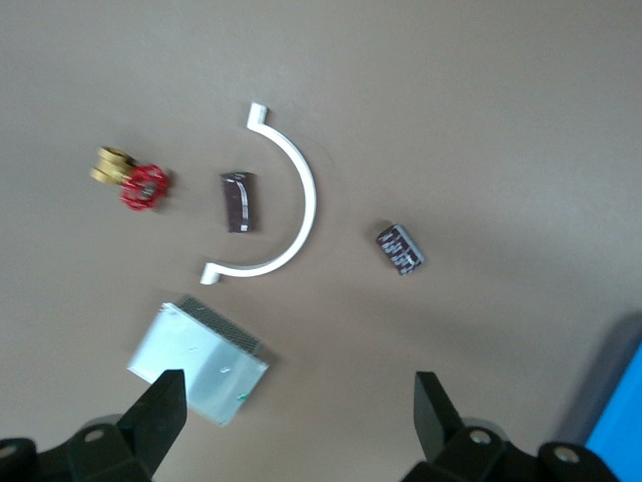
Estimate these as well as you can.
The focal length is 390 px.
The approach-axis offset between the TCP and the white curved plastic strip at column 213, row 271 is 25.6 cm.
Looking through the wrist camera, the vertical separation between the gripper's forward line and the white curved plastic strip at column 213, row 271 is 1.2 cm up.
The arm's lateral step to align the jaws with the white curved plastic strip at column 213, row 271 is 11.0 cm to the left.
